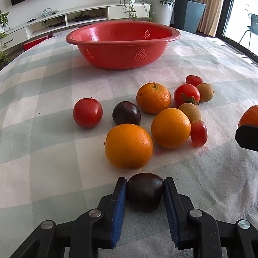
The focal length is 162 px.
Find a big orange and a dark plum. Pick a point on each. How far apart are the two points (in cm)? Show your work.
Big orange: at (128, 145), depth ~ 11.8 cm
Dark plum: at (145, 192), depth ~ 10.5 cm
Offset across the image ~ 3.3 cm
Depth offset = 11.8 - 10.5 = 1.3 cm
Straight-line distance = sqrt(offset across the image**2 + depth offset**2) = sqrt(3.3**2 + 1.3**2) = 3.5 cm
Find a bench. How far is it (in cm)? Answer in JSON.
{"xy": [19, 136], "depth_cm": 14.8}
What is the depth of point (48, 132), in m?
0.156
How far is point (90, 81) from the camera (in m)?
0.217
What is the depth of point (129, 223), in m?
0.110
